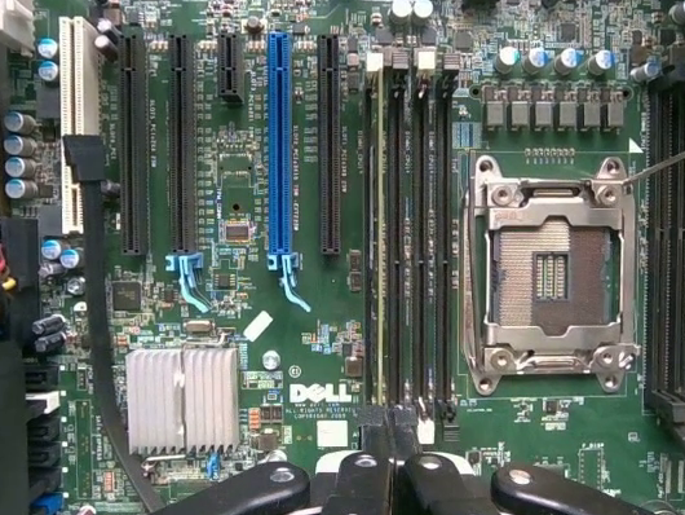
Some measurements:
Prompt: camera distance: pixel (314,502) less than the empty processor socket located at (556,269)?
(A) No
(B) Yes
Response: B

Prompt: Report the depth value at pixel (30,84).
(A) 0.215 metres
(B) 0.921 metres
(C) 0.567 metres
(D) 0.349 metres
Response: A

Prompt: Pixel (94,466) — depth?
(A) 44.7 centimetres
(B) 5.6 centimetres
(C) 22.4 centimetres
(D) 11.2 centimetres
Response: C

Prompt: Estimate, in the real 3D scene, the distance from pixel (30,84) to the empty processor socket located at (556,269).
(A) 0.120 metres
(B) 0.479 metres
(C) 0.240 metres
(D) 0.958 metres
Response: C

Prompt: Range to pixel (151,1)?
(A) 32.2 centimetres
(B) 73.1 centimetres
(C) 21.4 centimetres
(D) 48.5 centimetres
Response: C

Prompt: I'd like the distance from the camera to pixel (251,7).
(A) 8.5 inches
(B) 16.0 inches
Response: A

